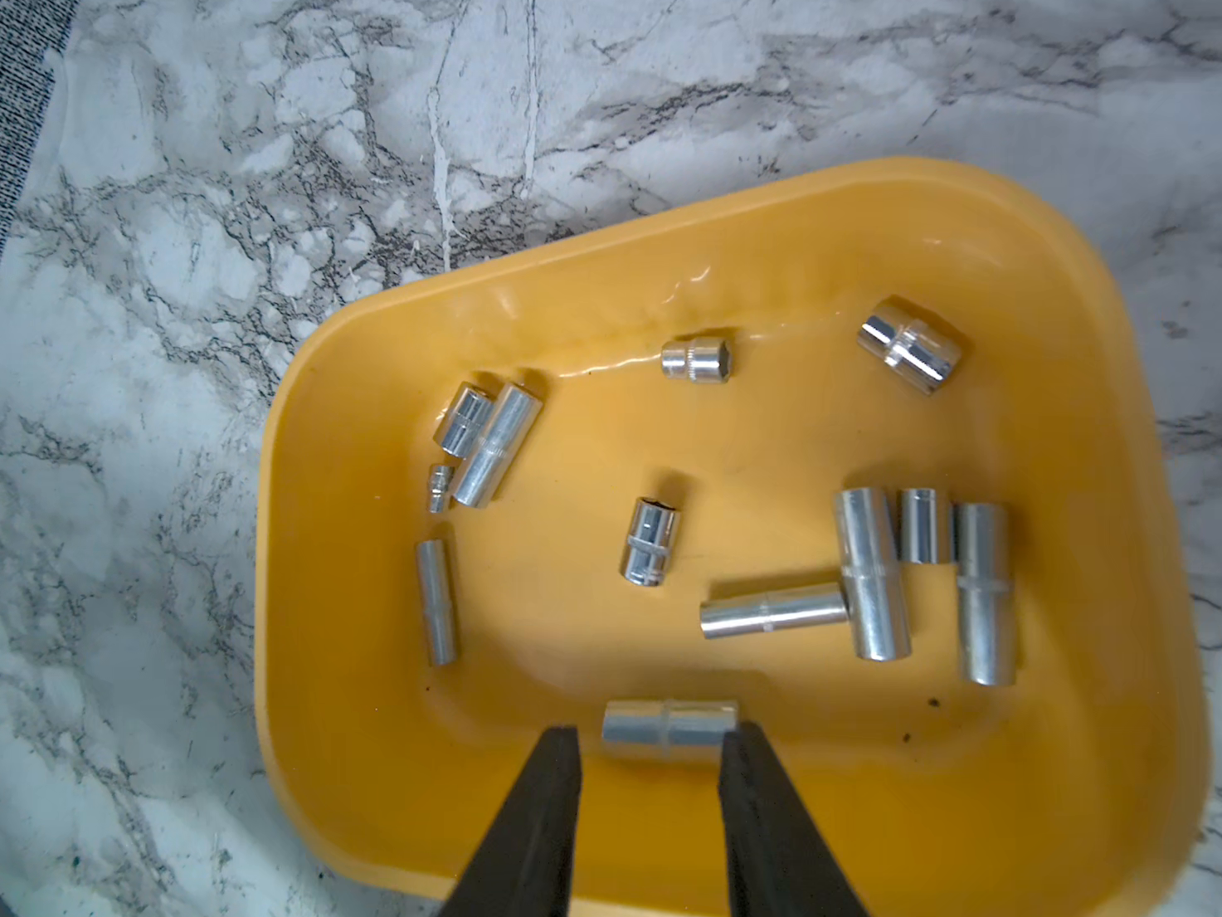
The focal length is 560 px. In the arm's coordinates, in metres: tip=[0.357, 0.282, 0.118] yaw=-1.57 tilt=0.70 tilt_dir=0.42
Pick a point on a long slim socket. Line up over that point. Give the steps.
Long slim socket: at (872, 575)
Where the gripper would land: (754, 657)
Error right in the picture ≈ 0.038 m
Error up in the picture ≈ 0.027 m
Picture right, in the arm's axes = (cos(yaw), sin(yaw)) = (cos(-1.57), sin(-1.57)) = (0.001, -1.000)
Picture up, in the arm's axes = (-sin(yaw), cos(yaw)) = (1.000, 0.001)
Move = error right × picture right + error up × picture up = 0.038 × (0.001, -1.000) + 0.027 × (1.000, 0.001) = (0.027, -0.038) m
New position = tip + move = (0.357, 0.282) + (0.027, -0.038) = (0.384, 0.244) m
Length of the move = √(0.027² + (-0.038)²) = 0.047 m
Lined up before moving (within 0.02 m)? 0.047 ≥ 0.02, so no
